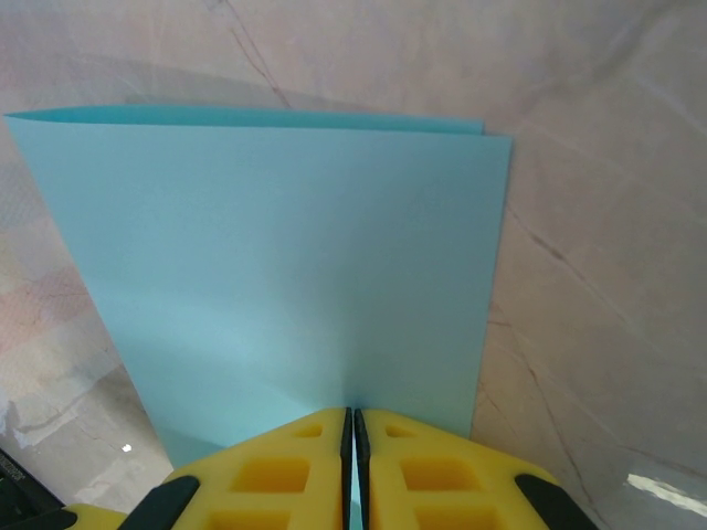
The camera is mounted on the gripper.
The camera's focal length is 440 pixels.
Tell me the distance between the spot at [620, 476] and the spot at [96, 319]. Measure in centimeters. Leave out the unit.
15.1

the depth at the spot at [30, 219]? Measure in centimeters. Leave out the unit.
14.0

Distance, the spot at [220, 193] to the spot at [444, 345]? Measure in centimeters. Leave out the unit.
4.7

